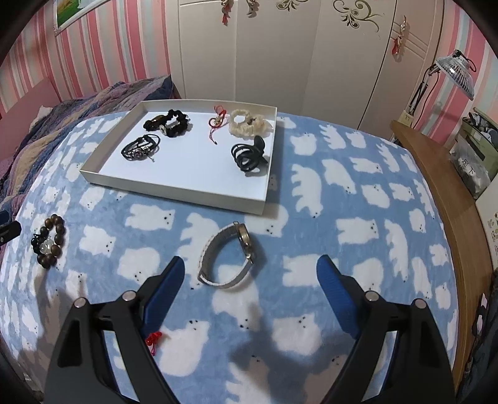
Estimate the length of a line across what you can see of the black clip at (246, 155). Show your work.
True size: about 5.1 cm
Opposite edges: (234, 161), (264, 148)
Size in pixels = sqrt((264 - 234)^2 + (161 - 148)^2) = 33 px
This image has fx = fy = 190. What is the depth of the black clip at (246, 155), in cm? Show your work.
Depth = focal length * true size / size in pixels = 190 * 5.1 / 33 = 29.4 cm
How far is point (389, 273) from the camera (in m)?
0.22
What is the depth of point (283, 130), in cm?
38.8
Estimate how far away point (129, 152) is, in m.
0.31
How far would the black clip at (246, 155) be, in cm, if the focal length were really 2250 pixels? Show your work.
Depth = focal length * true size / size in pixels = 2250 * 5.1 / 33 = 347.7 cm
